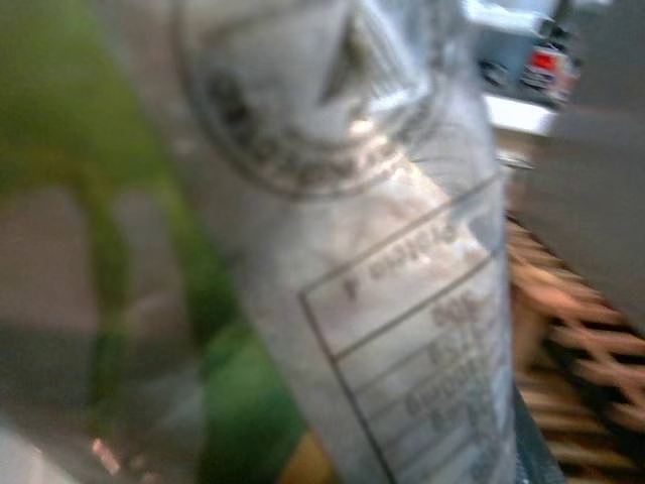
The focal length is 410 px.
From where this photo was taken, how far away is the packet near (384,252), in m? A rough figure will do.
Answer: 0.06m.
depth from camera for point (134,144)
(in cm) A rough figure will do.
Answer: 6cm.
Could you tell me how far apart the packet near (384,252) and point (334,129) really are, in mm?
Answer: 20mm.
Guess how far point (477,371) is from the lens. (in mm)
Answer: 66mm.
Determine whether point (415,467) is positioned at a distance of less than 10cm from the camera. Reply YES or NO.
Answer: YES.
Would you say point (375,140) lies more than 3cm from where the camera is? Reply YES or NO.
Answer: YES.
